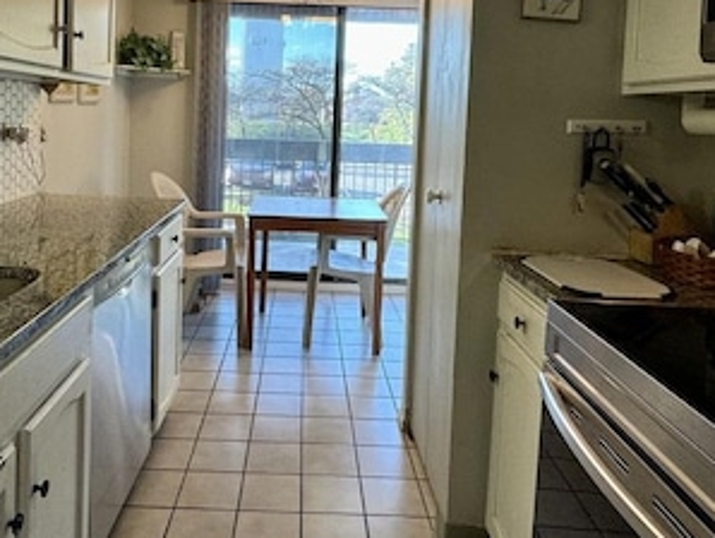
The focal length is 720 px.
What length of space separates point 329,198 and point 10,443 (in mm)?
3769

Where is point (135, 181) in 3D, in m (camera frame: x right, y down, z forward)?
(-1.67, -0.67, 5.23)

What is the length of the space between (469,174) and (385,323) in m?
2.77

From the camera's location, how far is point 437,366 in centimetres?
248

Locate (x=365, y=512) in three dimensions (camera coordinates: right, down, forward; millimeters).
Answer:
(13, 762, 2502)

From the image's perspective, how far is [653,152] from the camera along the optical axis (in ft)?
6.91

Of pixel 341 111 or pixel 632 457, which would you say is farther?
pixel 341 111

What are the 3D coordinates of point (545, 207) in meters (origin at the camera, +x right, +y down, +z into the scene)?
(0.54, -0.19, 2.12)

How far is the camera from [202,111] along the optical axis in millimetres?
5076

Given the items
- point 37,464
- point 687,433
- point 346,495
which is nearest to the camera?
point 687,433

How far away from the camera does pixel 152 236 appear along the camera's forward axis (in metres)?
2.45

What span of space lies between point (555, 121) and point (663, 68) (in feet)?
1.12

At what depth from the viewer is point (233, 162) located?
5.31 metres

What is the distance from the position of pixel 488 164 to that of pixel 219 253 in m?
2.48

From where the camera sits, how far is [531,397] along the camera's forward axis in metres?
1.84

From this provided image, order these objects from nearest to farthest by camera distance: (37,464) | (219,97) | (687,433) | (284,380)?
(687,433) → (37,464) → (284,380) → (219,97)

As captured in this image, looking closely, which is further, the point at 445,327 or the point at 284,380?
the point at 284,380

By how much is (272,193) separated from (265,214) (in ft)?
4.86

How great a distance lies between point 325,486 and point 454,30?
1612mm

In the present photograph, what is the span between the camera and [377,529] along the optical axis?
7.92ft

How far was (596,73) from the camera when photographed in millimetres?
2056

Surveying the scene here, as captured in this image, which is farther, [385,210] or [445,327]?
[385,210]

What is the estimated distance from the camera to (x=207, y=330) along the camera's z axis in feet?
14.3
